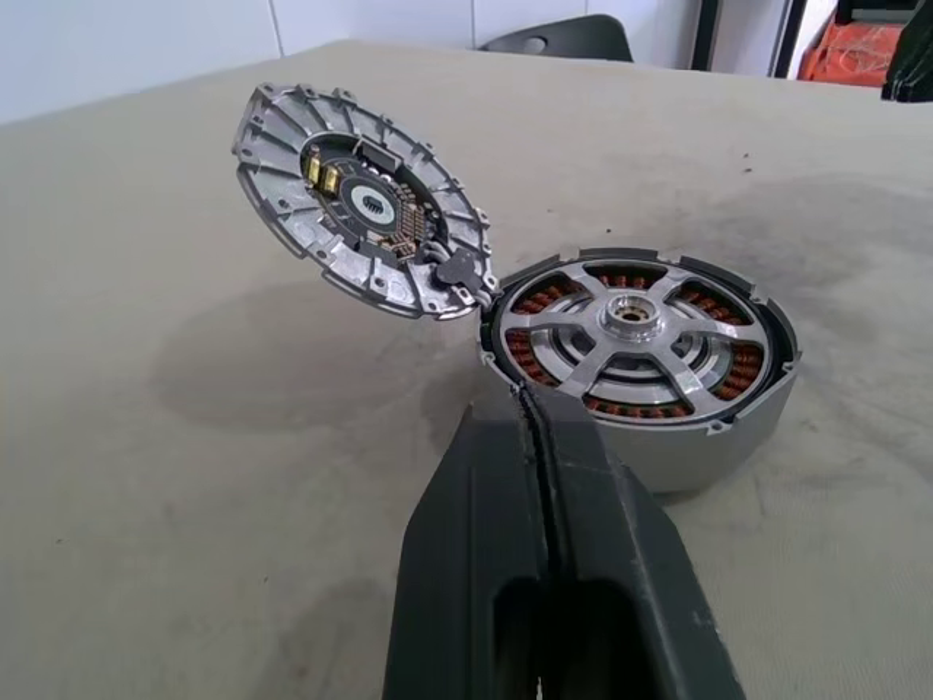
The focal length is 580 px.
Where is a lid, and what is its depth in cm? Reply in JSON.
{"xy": [357, 197], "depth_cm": 17.0}
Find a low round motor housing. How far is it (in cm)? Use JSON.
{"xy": [678, 358], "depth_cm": 15.8}
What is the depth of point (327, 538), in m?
0.157
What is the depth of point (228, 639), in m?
0.135
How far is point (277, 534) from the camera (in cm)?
15.8
